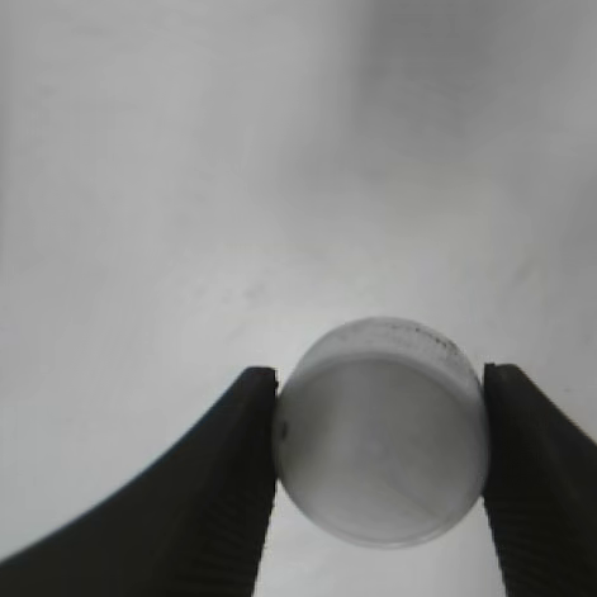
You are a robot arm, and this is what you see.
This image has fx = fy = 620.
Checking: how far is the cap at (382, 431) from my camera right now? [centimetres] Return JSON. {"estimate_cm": 10.5}
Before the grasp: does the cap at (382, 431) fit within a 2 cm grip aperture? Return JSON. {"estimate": false}
